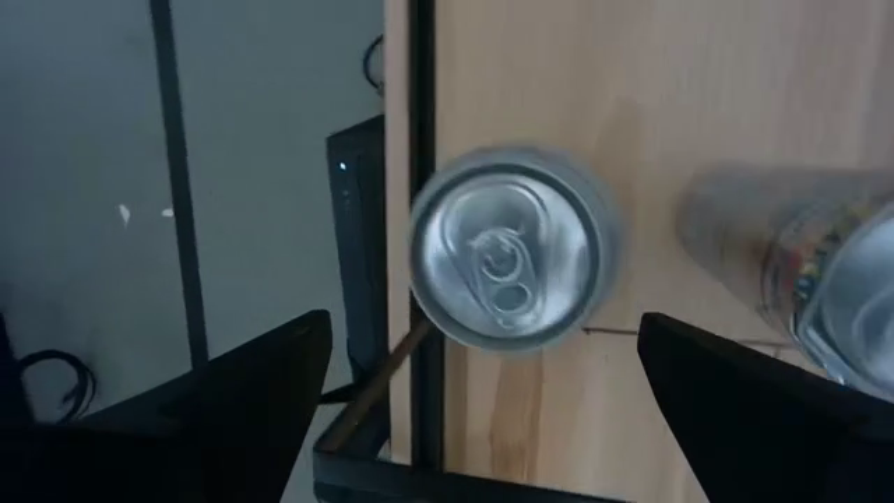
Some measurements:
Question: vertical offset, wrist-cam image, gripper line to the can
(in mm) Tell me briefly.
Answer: Go 15 mm up.

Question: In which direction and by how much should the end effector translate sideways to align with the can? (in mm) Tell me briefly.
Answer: From here, 5 mm right.

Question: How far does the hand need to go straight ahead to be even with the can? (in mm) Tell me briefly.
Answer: The can: 21 mm.

